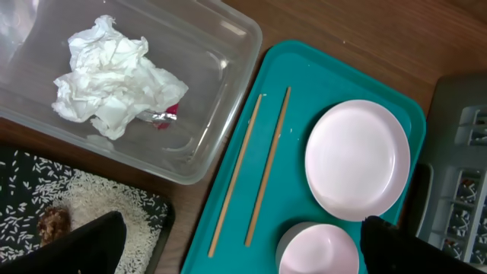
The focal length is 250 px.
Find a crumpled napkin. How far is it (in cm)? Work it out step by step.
Pixel: (114, 76)
Opposite edges: (68, 119), (147, 48)
Size in pixels = √((147 − 68)² + (119 − 48)²) = 106 px
Actual size ≈ 11.5 cm
Distance = focal length × actual size / size in pixels = 250 × 11.5 / 106 = 27.1 cm
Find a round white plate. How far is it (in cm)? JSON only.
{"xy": [358, 159], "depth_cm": 39.4}
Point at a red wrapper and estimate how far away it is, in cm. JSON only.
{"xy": [169, 110], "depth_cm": 29.2}
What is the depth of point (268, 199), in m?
0.363
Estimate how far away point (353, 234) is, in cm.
39.4
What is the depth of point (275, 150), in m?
0.367
